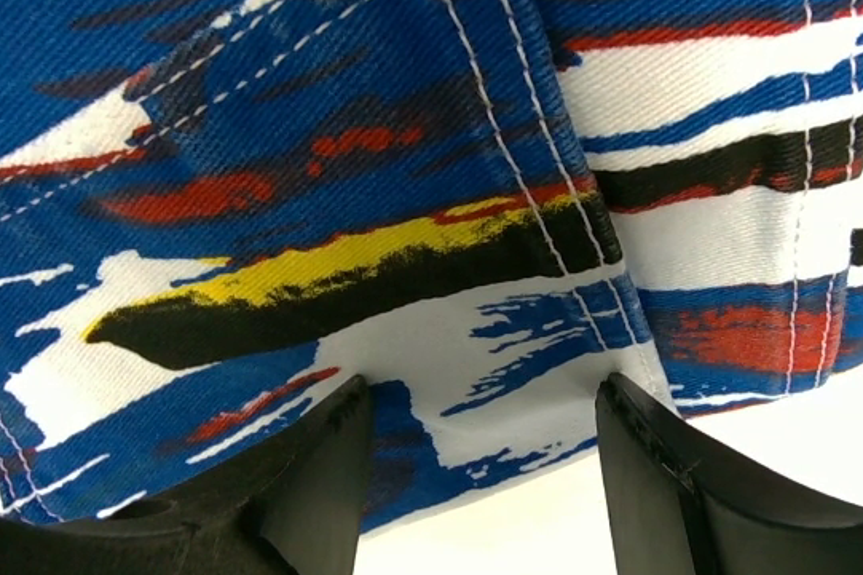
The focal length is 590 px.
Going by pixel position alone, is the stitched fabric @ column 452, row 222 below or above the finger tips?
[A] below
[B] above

B

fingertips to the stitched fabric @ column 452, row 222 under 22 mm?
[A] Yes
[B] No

B

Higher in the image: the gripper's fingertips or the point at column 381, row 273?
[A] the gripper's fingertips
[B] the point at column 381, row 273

B

